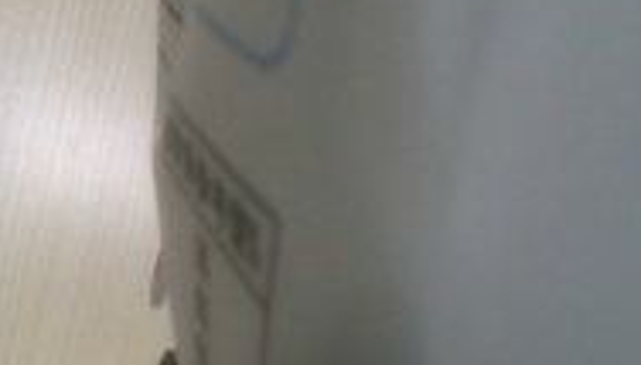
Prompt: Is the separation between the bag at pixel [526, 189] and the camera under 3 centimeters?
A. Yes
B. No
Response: B

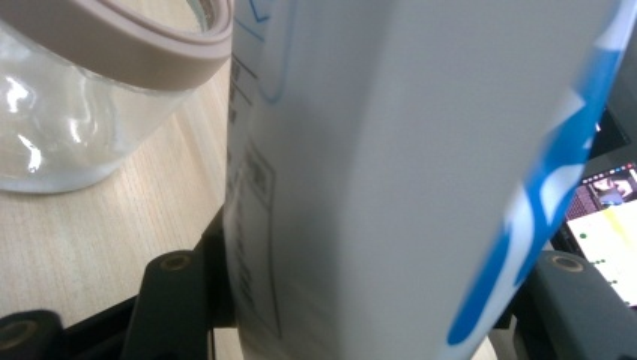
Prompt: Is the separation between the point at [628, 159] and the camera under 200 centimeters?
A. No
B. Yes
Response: B

